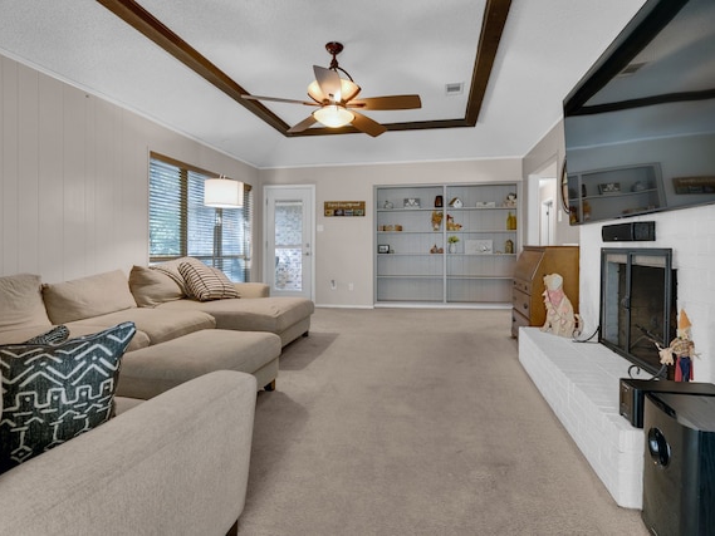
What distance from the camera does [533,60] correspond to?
3472mm

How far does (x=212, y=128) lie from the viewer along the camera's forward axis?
16.6 feet

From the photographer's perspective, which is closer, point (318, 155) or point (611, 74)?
point (611, 74)

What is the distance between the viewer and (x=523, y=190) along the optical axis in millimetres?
6277

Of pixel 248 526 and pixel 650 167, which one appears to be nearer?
pixel 248 526

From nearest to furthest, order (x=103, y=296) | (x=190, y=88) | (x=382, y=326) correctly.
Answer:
(x=103, y=296) < (x=190, y=88) < (x=382, y=326)

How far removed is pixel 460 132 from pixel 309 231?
9.32ft

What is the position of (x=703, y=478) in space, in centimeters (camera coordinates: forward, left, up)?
(115, -96, -58)

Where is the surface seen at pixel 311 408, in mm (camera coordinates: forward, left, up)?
(2505, 282, -854)

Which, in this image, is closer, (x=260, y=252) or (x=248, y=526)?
(x=248, y=526)

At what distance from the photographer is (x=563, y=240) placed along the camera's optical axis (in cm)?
442

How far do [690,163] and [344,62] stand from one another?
9.03ft

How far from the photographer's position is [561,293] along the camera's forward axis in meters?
3.22

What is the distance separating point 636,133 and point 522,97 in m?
2.39

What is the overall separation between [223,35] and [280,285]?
14.6ft

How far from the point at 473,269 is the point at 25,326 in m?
5.96

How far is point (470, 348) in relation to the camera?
3976 millimetres

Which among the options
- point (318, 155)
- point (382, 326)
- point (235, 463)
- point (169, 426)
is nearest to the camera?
point (169, 426)

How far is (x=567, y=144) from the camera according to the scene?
307cm

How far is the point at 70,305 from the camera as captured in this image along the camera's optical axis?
2.94 metres

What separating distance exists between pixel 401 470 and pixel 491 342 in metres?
2.71

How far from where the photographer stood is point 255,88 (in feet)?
13.8

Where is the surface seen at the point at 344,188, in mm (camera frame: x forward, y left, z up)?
(6820, 208, 1306)
